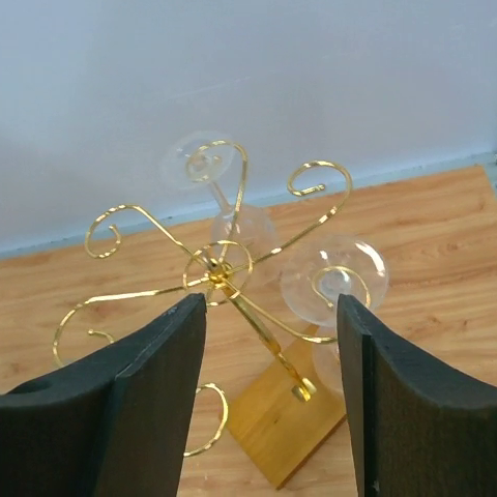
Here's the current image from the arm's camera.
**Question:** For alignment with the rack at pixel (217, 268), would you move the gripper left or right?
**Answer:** left

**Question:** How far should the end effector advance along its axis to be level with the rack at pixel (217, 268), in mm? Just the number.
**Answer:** 123

